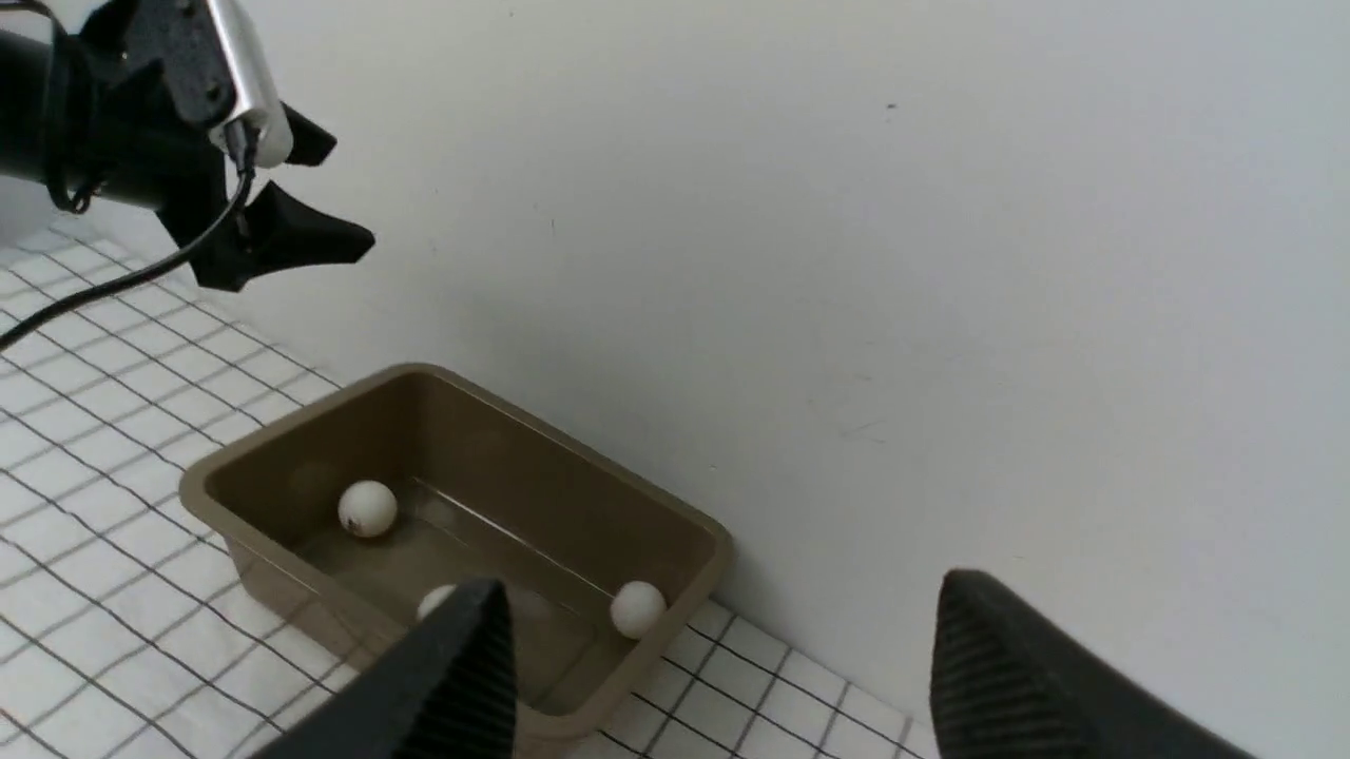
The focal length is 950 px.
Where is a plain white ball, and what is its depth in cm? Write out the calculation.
Position in the image: (639, 604)
Opposite edges: (615, 628), (655, 588)
Size in pixels = sqrt((655 - 615)^2 + (628 - 588)^2) = 57 px
Real size ≈ 3.9 cm
Depth = focal length * real size / size in pixels = 950 * 3.9 / 57 = 65.0 cm
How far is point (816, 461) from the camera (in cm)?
66.5
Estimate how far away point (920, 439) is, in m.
0.62
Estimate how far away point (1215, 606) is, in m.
0.57
